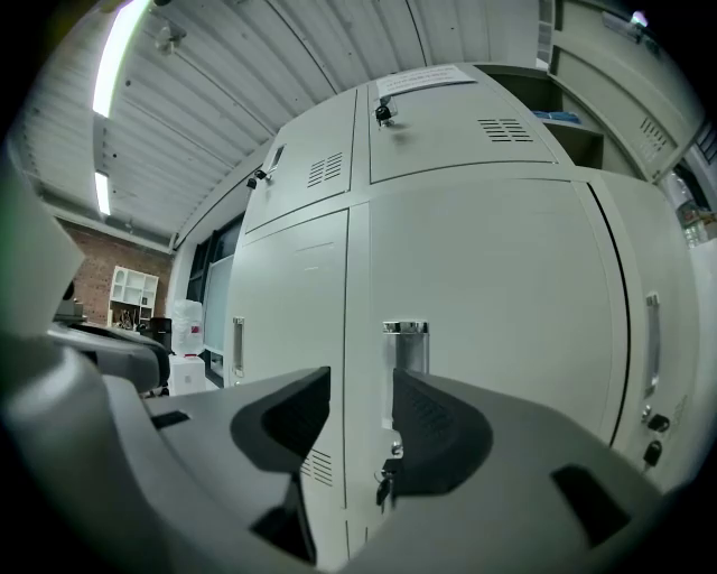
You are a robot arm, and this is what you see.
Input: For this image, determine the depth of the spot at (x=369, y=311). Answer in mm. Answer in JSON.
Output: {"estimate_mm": 173}
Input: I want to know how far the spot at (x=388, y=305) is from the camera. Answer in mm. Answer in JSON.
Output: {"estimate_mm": 166}
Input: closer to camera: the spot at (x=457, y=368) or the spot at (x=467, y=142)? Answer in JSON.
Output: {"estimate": "spot at (x=457, y=368)"}
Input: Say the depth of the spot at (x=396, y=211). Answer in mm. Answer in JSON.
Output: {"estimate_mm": 183}
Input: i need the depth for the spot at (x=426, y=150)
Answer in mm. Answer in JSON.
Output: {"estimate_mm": 183}
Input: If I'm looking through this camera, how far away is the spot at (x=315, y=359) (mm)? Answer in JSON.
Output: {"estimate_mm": 188}
